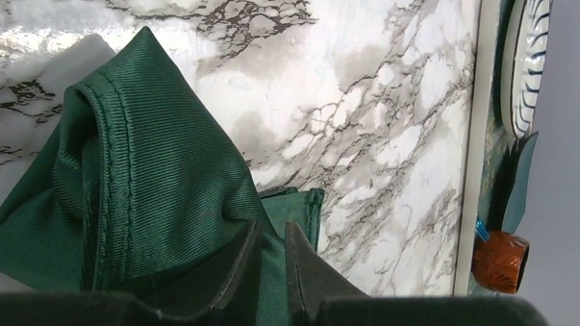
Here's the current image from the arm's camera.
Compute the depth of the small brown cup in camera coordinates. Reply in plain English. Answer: About 0.466 m.
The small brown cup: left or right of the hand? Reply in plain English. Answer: I'd say right.
